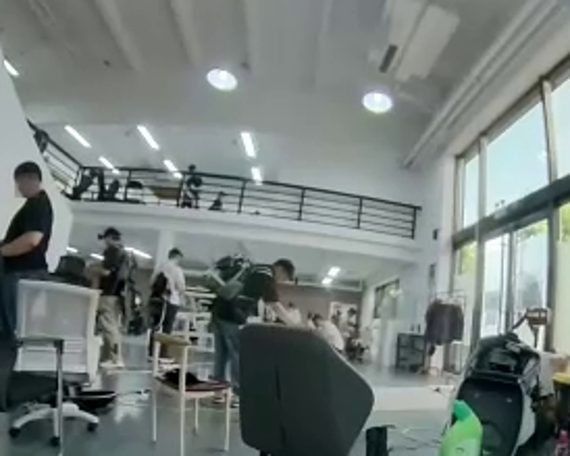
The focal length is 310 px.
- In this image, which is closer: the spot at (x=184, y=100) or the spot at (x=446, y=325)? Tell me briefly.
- The spot at (x=446, y=325), I think.
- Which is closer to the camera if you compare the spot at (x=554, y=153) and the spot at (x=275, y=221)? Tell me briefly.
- It looks like the spot at (x=554, y=153) is nearer.
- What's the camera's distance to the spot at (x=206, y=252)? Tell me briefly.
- Close to 20.3 feet.
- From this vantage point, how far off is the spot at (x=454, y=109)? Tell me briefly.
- It's 14.9 feet away.
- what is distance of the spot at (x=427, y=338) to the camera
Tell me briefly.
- About 14.3 feet.
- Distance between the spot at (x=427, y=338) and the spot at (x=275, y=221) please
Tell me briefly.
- Just about 11.0 feet.
